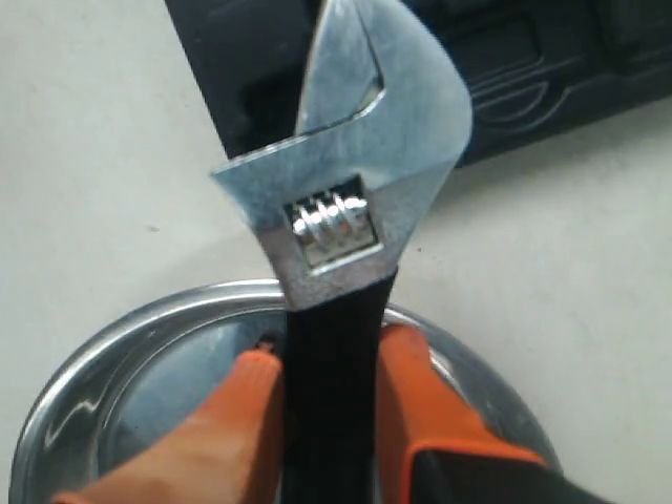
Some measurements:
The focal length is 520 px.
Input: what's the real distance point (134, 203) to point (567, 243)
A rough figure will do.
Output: 19 cm.
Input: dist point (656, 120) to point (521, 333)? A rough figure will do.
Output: 10 cm.
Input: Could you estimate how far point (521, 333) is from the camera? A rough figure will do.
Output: 23 cm.
